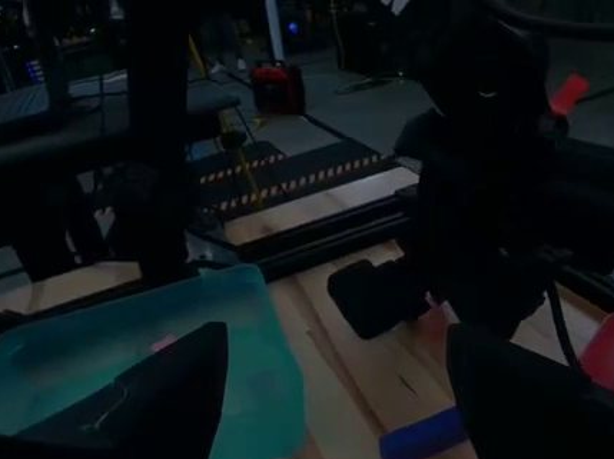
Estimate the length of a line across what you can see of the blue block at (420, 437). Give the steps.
Physical size ≈ 2.6 cm
Endpoints: (415, 424), (428, 457)
Size in the image = sqrt((428 - 415)^2 + (457 - 424)^2) = 35 px
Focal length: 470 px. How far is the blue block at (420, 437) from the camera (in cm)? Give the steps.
Depth = focal length * physical size / size in the image = 470 * 2.6 / 35 = 34.9 cm
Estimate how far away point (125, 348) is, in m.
0.48
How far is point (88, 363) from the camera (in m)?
0.47
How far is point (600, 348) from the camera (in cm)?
32.9
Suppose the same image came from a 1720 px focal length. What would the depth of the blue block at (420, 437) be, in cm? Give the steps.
Depth = focal length * physical size / size in the image = 1720 * 2.6 / 35 = 127.8 cm
